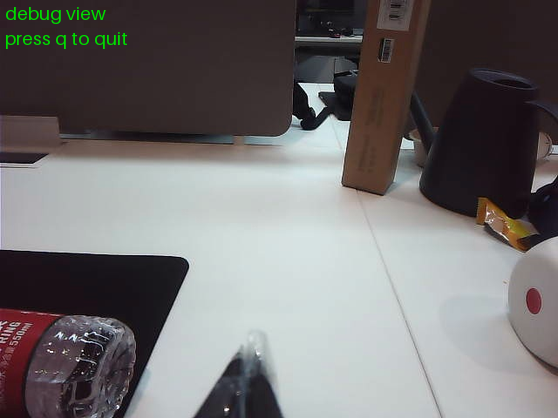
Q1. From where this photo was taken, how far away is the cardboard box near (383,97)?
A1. ~0.525m

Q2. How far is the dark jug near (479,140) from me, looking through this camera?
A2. ~0.490m

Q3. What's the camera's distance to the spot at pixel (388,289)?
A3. ~0.382m

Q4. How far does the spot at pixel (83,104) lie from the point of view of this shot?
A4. ~0.724m

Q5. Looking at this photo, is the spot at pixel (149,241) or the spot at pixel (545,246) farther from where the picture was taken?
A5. the spot at pixel (149,241)

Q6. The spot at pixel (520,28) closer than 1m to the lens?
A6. yes

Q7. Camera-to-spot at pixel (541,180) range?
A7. ~0.651m

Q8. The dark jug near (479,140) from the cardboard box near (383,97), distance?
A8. ~0.131m

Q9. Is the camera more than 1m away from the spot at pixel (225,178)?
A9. no

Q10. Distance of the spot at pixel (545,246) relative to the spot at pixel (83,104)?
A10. ~0.734m

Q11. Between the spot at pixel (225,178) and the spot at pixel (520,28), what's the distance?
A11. ~0.534m

